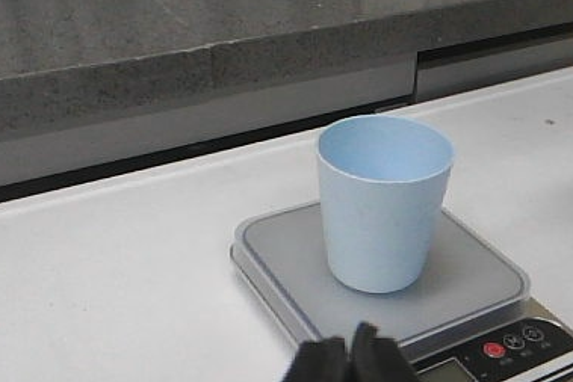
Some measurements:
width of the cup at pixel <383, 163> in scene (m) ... 0.064
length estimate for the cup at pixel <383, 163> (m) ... 0.103
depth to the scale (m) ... 0.411
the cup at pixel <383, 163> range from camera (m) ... 0.444
